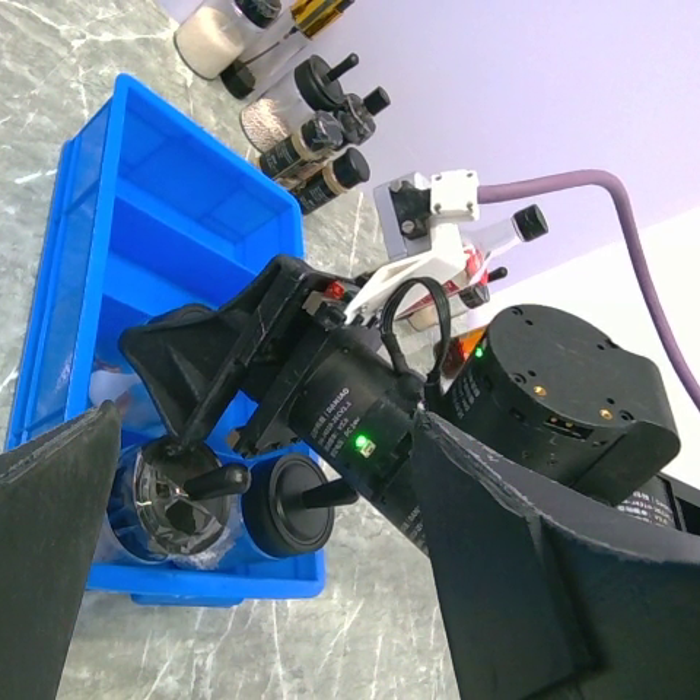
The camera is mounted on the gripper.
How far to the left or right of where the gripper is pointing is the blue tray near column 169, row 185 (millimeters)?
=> 101 mm to the left
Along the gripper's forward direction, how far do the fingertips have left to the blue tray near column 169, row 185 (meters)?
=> 0.35 m
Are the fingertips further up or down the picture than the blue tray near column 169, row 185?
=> down
